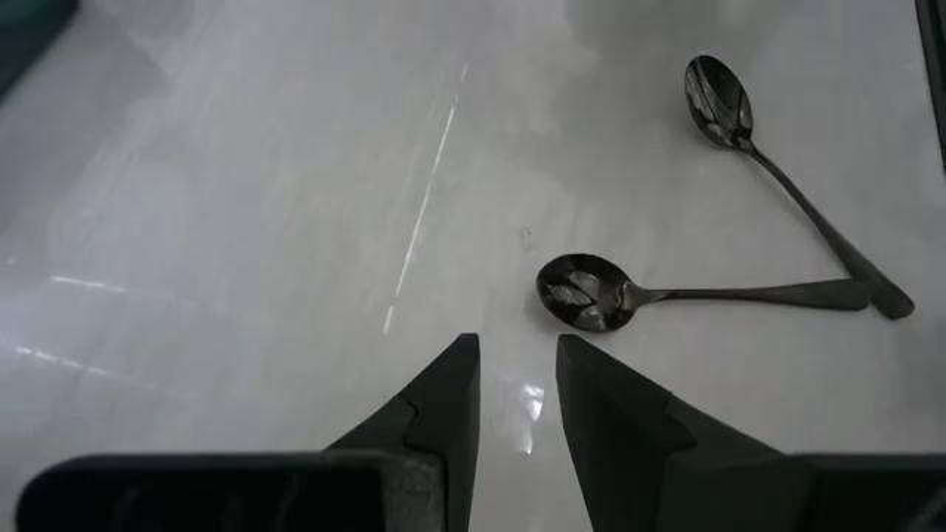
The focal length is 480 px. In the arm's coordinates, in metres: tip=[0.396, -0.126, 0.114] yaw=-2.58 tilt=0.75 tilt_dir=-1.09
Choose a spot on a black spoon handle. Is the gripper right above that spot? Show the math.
Black spoon handle: pixel (843, 294)
Going straight down, the gripper lands at: (483, 412)
Offset right in the image ≈ 0.184 m
Offset up in the image ≈ 0.056 m
Image right, in the arm's axes = (cos(yaw), sin(yaw)) = (cos(-2.58), sin(-2.58)) = (-0.846, -0.533)
Image up, in the arm's axes = (-sin(yaw), cos(yaw)) = (0.533, -0.846)
Move = offset right × image right + offset up × image up = 0.184 × (-0.846, -0.533) + 0.056 × (0.533, -0.846) = (-0.126, -0.145) m
Goal = tip + move = (0.396, -0.126) + (-0.126, -0.145) = (0.270, -0.271) m
Distance to move = √((-0.126)² + (-0.145)²) = 0.192 m
Lined up (within 0.02 m)? 0.192 ≥ 0.02, so no
